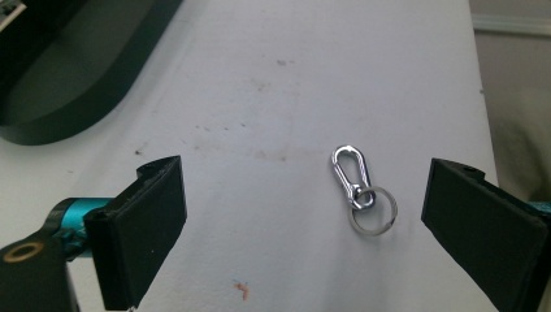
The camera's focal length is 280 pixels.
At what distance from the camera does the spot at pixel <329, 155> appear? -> That's 20.6cm.
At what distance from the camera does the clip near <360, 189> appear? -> That's 18.7cm.
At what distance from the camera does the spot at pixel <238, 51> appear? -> That's 27.4cm.
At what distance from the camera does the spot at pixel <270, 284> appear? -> That's 16.9cm.
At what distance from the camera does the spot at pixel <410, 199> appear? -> That's 18.4cm.
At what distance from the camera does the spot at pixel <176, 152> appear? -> That's 22.4cm.
